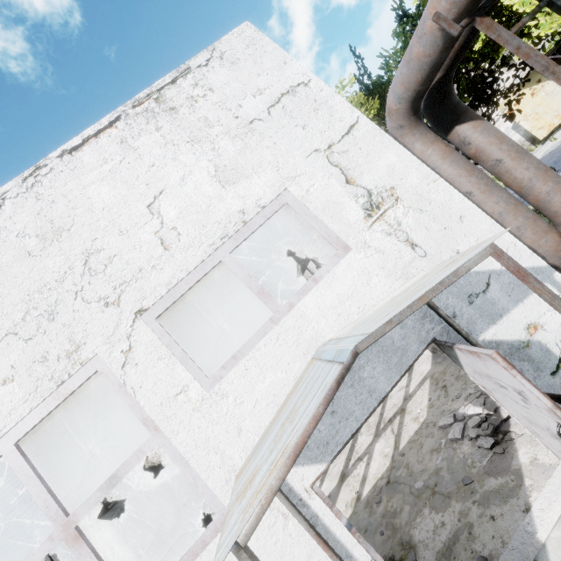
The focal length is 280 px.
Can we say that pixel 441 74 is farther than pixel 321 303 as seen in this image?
Yes

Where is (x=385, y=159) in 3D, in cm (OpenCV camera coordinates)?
(162, -186, 434)

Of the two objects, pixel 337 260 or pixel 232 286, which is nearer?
pixel 337 260

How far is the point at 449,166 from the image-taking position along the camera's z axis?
4926mm

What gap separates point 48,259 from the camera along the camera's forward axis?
148 inches

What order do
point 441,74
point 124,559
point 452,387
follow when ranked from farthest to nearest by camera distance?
point 124,559, point 452,387, point 441,74

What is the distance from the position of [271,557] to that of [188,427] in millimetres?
1637

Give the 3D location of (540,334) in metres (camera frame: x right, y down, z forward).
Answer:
(3.49, 0.72, 3.77)

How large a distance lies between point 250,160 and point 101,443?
1775 cm

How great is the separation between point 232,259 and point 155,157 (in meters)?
1.99

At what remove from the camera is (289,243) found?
11.1m

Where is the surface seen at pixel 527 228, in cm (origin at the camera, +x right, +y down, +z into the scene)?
(412, -87, 468)

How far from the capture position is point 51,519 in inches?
122

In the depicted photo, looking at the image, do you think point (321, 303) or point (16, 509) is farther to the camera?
point (16, 509)

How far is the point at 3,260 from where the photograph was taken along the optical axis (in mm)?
3732

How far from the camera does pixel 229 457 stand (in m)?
3.27

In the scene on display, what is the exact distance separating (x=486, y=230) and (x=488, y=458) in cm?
356

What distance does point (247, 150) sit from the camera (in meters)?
4.29

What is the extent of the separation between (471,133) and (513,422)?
505 cm

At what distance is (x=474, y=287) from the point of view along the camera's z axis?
3893mm

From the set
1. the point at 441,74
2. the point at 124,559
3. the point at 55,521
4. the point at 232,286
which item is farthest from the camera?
the point at 232,286

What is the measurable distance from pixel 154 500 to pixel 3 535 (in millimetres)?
13393

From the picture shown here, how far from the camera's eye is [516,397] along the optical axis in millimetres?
2881
